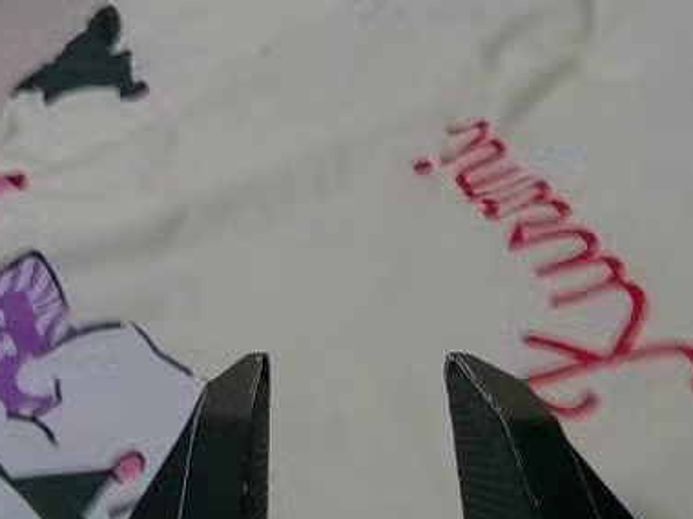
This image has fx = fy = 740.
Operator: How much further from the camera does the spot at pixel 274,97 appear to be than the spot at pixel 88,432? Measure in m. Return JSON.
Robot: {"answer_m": 0.143}
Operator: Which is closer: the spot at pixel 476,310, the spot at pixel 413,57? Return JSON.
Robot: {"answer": "spot at pixel 476,310"}
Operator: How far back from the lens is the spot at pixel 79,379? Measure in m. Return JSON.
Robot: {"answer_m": 0.241}
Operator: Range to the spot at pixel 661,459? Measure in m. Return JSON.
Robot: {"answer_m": 0.158}
